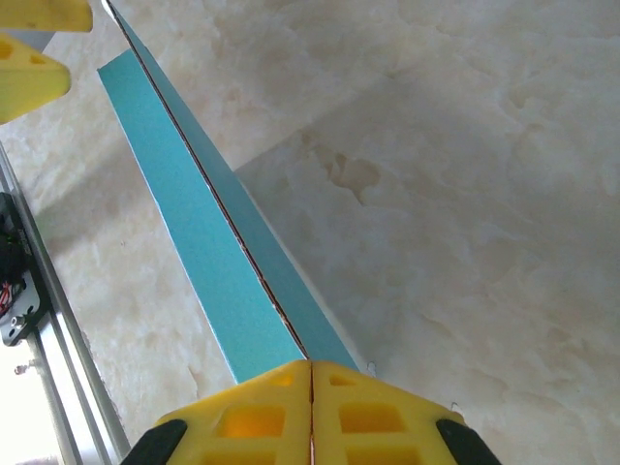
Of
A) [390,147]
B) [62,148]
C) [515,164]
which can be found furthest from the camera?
[62,148]

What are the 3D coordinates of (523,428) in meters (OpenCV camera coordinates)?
(0.108, 0.097, 0.191)

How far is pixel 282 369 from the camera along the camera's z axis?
0.084 m

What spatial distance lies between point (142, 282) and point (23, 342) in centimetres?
18.1

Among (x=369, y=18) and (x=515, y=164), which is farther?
(x=369, y=18)

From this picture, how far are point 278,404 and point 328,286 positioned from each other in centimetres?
18.7

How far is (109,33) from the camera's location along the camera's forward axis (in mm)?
462

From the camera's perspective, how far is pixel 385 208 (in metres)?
0.251

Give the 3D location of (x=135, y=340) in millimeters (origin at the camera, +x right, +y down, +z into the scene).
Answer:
(-150, 89, 325)

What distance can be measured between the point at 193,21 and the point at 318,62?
17.5 centimetres

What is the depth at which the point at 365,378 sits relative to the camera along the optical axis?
0.080 metres

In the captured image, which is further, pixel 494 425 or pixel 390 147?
pixel 390 147

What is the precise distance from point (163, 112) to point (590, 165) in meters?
0.222

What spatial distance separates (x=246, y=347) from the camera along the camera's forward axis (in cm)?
12.4

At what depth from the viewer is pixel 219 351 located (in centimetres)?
28.4

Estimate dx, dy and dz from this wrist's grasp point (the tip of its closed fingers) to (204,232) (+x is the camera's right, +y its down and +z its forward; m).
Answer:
(-0.041, -0.037, 0.052)

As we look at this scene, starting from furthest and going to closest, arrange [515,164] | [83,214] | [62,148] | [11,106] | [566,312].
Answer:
[62,148], [83,214], [515,164], [566,312], [11,106]

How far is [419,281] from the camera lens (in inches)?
9.07

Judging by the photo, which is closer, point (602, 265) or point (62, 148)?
point (602, 265)

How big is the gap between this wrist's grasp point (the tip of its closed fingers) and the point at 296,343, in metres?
0.028

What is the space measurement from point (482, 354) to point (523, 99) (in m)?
0.152

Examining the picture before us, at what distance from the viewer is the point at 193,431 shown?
61mm

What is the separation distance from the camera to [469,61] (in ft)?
0.810

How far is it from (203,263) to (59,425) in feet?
1.056

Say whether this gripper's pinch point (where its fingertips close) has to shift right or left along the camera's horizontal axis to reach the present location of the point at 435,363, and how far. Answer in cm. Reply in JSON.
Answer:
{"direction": "right", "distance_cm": 7.1}

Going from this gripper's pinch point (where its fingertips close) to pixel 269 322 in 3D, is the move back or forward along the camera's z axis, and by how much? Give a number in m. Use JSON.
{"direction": "forward", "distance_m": 0.032}

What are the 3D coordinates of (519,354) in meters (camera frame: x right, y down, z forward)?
(0.110, 0.062, 0.199)
